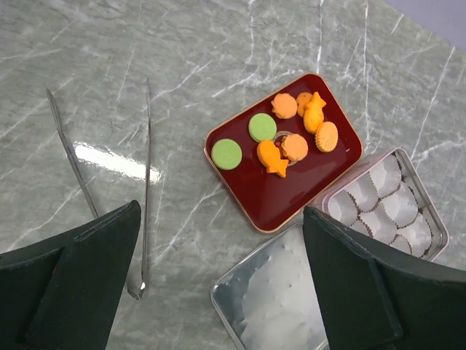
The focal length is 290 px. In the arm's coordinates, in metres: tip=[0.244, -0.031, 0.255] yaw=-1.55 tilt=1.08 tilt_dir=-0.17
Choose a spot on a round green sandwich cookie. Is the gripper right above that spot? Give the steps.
Round green sandwich cookie: pixel (227, 154)
Where the gripper would land: (165, 218)
Error right in the image ≈ 0.080 m
Error up in the image ≈ 0.091 m
Image right, in the arm's axes = (cos(yaw), sin(yaw)) = (cos(-1.55), sin(-1.55)) = (0.021, -1.000)
Image up, in the arm's axes = (-sin(yaw), cos(yaw)) = (1.000, 0.021)
Move = error right × image right + error up × image up = 0.080 × (0.021, -1.000) + 0.091 × (1.000, 0.021) = (0.093, -0.078) m
Target = tip + move = (0.244, -0.031) + (0.093, -0.078) = (0.337, -0.109) m
Distance to move = √(0.093² + (-0.078)²) = 0.121 m
Lined up (within 0.02 m)? 0.121 ≥ 0.02, so no
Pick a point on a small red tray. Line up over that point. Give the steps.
Small red tray: pixel (269, 198)
Where the gripper would land: (165, 218)
Error right in the image ≈ 0.150 m
Error up in the image ≈ 0.033 m
Image right, in the arm's axes = (cos(yaw), sin(yaw)) = (cos(-1.55), sin(-1.55)) = (0.021, -1.000)
Image up, in the arm's axes = (-sin(yaw), cos(yaw)) = (1.000, 0.021)
Move = error right × image right + error up × image up = 0.150 × (0.021, -1.000) + 0.033 × (1.000, 0.021) = (0.036, -0.149) m
Target = tip + move = (0.244, -0.031) + (0.036, -0.149) = (0.280, -0.180) m
Distance to move = √(0.036² + (-0.149)²) = 0.153 m
Lined up to begin with (within 0.02 m)? 0.153 ≥ 0.02, so no
